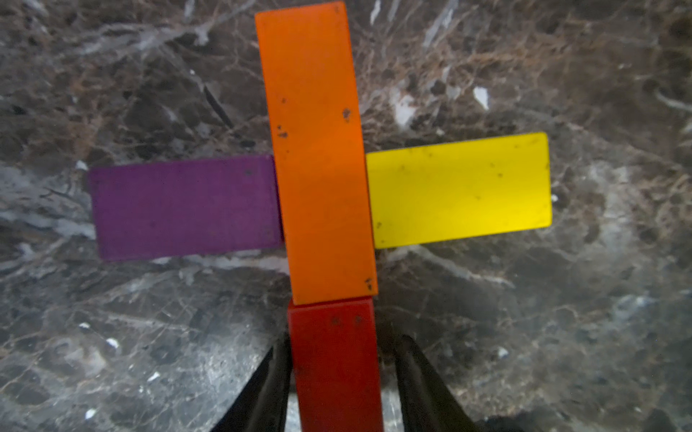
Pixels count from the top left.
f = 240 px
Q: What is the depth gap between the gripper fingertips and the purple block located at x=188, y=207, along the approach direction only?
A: 0.7 centimeters
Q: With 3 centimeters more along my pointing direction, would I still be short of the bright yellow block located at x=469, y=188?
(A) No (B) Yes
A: (A) No
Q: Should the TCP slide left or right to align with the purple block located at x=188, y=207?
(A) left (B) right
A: (A) left
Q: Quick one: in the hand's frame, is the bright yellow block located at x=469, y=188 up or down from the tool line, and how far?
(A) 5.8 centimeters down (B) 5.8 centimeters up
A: (B) 5.8 centimeters up
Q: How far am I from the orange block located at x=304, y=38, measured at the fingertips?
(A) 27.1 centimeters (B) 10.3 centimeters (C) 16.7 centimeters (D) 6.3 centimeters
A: (B) 10.3 centimeters
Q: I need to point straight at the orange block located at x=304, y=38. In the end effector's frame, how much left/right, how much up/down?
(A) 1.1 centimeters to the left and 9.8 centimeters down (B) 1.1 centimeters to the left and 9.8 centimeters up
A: (B) 1.1 centimeters to the left and 9.8 centimeters up
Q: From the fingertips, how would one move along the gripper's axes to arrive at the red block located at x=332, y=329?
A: 0.2 centimeters to the left, 1.8 centimeters up and 0.7 centimeters back
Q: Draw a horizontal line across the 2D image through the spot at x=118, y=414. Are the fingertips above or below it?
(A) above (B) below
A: (A) above
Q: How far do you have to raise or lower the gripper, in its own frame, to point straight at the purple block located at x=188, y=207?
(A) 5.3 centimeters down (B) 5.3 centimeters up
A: (B) 5.3 centimeters up
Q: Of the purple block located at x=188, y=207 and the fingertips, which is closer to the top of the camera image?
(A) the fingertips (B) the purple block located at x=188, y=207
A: (B) the purple block located at x=188, y=207
